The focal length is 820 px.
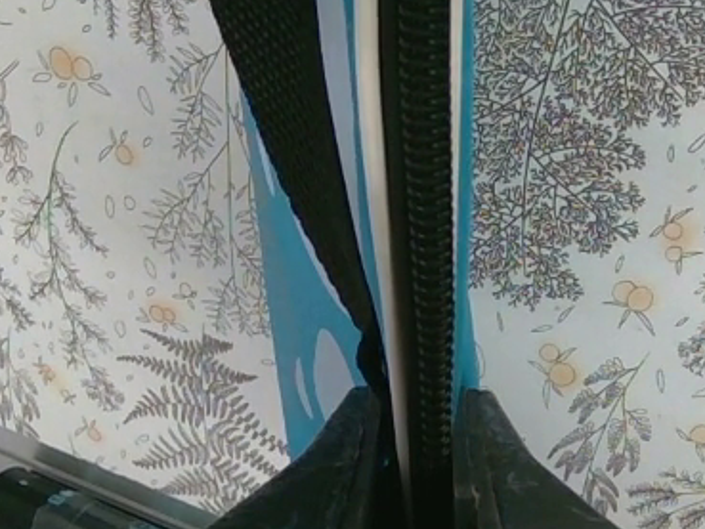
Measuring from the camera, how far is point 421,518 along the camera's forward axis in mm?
102

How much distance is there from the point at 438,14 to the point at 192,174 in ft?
0.864

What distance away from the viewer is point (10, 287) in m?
0.426

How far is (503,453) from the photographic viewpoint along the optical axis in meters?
0.106

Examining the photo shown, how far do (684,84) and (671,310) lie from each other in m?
0.084

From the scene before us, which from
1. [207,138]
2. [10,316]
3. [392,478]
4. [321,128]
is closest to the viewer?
[392,478]

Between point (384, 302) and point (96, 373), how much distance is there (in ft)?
1.177

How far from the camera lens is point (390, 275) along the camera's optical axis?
4.01 inches

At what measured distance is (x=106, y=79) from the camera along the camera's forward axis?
0.342m

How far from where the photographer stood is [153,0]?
31.7 cm

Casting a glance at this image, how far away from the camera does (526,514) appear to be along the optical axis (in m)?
0.085

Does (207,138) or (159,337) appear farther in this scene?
(159,337)

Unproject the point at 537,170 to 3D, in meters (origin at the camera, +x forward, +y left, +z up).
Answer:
(0.288, -0.066, 0.033)

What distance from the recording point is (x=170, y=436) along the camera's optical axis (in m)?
0.433

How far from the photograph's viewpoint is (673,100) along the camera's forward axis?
0.848ft

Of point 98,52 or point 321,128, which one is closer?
point 321,128

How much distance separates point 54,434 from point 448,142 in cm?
42.5

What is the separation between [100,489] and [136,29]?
28.2 centimetres

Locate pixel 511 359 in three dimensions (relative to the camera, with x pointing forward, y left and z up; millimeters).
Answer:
(329, -65, -39)

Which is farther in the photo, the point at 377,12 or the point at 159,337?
the point at 159,337

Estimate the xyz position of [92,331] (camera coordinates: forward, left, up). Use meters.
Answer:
(0.418, 0.126, -0.034)

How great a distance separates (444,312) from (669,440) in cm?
25.4

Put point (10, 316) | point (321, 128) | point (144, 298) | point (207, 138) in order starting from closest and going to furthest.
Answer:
point (321, 128) → point (207, 138) → point (144, 298) → point (10, 316)
